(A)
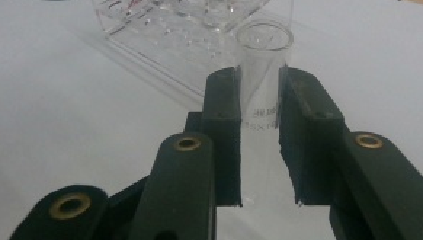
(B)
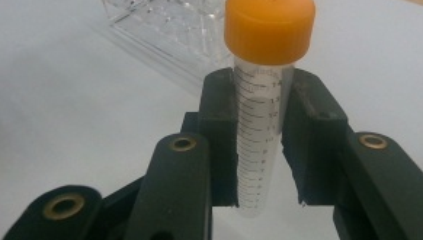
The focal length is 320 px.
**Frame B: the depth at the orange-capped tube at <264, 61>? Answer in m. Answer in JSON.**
{"answer_m": 0.064}

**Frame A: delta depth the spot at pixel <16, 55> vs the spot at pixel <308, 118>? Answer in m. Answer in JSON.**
{"answer_m": 0.222}

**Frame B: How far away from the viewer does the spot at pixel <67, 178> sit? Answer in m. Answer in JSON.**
{"answer_m": 0.218}

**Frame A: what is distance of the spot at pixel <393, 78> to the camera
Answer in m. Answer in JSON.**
{"answer_m": 0.238}

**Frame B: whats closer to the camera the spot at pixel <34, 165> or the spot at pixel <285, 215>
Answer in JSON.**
{"answer": "spot at pixel <285, 215>"}

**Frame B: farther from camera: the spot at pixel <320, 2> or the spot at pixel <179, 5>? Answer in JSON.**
{"answer": "spot at pixel <320, 2>"}

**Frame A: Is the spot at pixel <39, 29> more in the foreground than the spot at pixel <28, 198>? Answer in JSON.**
{"answer": false}

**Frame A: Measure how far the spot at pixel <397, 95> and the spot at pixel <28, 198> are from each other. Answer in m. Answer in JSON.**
{"answer_m": 0.261}

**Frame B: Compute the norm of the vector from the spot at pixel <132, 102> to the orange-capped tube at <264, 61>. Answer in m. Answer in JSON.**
{"answer_m": 0.207}

